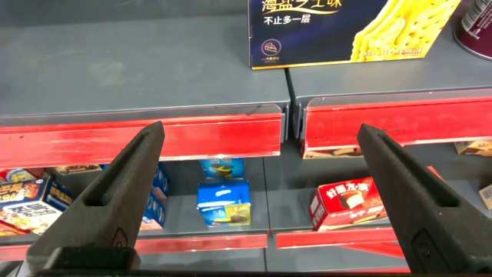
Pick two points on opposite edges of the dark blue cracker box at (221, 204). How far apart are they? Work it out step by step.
Actual span ≈ 9.5 cm
Endpoints: (197, 206), (250, 202)
Span in pixels = √((250 - 197)² + (206 - 202)²) = 53 px
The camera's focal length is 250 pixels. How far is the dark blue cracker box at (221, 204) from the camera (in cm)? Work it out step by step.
Distance from the camera = focal length × actual span / span in pixels = 250 × 9.5 / 53 = 44.8 cm
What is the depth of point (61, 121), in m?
0.21
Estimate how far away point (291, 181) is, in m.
0.60
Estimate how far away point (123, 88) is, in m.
0.23
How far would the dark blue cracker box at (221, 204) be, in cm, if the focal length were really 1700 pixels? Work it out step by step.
Distance from the camera = focal length × actual span / span in pixels = 1700 × 9.5 / 53 = 304.7 cm
